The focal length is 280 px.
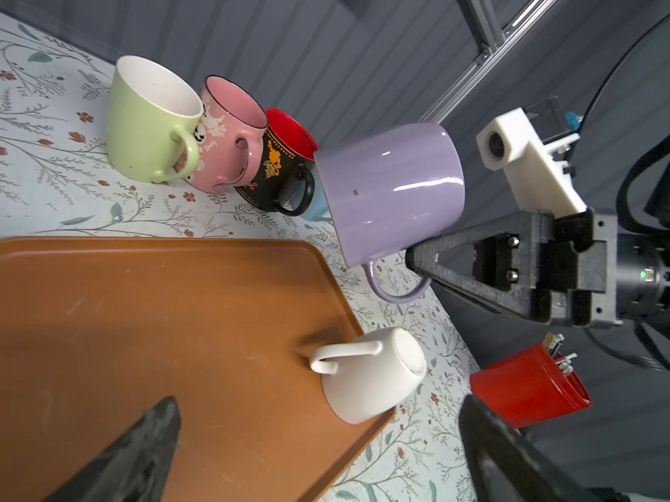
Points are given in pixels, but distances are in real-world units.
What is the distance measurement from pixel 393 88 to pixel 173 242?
2.102 ft

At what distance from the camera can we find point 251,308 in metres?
0.33

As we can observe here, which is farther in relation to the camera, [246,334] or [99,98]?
[99,98]

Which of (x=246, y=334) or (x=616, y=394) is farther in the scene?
(x=616, y=394)

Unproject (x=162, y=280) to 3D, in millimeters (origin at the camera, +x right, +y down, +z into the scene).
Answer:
(-172, 27, 271)

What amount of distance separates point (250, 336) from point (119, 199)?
0.20m

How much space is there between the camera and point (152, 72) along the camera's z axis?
0.30m

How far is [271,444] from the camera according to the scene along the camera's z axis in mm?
255

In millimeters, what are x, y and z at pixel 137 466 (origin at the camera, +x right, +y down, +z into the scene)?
(-52, 53, 71)

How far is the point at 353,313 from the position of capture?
439 mm

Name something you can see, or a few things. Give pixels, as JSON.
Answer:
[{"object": "handle", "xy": [395, 295]}]

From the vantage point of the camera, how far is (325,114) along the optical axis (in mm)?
690

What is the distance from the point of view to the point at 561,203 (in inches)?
7.87

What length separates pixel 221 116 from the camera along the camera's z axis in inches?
12.50

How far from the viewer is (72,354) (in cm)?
19.4

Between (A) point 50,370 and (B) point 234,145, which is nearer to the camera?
(A) point 50,370

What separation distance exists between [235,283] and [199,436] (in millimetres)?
152

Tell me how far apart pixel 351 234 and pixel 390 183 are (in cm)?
3.9
